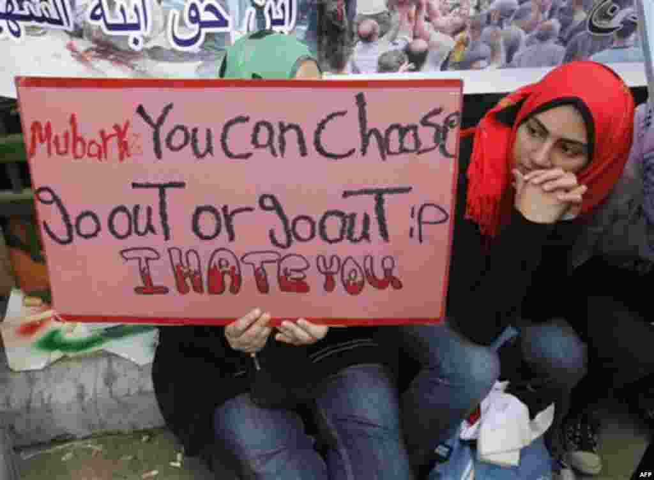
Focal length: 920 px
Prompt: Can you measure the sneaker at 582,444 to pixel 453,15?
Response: 0.98 m.

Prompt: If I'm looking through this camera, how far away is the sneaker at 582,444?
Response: 2.02 m.

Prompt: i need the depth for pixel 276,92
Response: 1.36 m.

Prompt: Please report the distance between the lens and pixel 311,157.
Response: 1.40 m.

